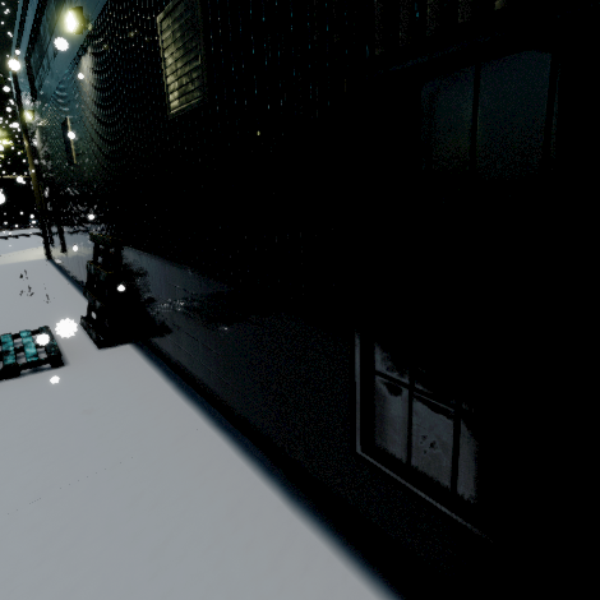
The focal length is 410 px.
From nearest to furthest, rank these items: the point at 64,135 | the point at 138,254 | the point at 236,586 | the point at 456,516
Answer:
the point at 456,516
the point at 236,586
the point at 138,254
the point at 64,135

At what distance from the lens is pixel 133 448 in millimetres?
4356

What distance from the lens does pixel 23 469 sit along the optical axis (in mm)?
4108

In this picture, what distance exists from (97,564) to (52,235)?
632 inches

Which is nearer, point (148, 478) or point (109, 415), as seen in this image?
point (148, 478)

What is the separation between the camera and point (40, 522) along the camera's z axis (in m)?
3.44

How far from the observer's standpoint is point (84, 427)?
15.8ft

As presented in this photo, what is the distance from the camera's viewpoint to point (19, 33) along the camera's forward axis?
12.7m

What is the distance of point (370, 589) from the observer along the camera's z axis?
2.76 meters

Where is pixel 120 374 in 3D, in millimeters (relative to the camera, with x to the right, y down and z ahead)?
(-2692, 1113, 6166)

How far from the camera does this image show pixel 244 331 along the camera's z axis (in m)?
4.00

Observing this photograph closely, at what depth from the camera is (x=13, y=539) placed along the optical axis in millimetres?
3285

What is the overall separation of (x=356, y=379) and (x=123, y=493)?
8.10 feet

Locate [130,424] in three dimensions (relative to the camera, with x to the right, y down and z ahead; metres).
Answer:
(-1.97, 1.45, 4.81)

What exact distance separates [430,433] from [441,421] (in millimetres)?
130

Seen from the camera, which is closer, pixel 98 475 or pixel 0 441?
pixel 98 475

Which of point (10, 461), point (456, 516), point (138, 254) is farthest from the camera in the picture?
point (138, 254)

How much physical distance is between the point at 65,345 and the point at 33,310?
332 centimetres

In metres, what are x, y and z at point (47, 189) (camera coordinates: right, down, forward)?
(-9.15, -4.03, 14.68)

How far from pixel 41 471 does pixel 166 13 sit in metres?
4.70

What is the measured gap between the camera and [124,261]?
24.2ft

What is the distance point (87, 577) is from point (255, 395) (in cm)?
186

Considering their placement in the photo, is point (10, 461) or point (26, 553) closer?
point (26, 553)
